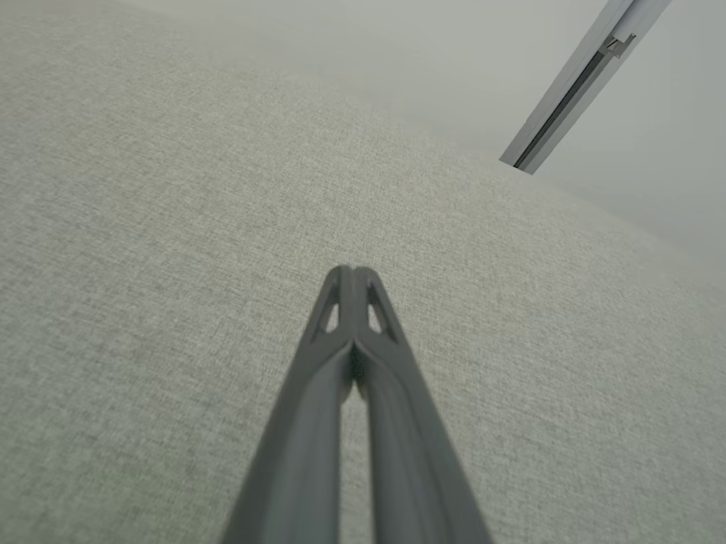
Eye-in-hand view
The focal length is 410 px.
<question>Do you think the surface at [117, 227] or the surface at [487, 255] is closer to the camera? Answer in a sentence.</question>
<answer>The surface at [117, 227] is closest.</answer>
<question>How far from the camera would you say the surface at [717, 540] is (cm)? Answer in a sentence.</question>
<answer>The depth is 18.0cm.</answer>
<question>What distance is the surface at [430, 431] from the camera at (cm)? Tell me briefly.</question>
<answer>Looks like 6.4cm.</answer>
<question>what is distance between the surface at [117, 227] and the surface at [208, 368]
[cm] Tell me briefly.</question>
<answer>Just about 7.8cm.</answer>
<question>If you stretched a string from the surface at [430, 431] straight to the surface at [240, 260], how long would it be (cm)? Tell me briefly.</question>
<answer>Somewhere around 14.3cm.</answer>
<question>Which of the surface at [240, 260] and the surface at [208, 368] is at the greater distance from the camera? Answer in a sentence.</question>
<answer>The surface at [240, 260] is farther.</answer>
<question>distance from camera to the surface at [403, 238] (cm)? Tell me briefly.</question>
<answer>24.3cm from the camera.</answer>
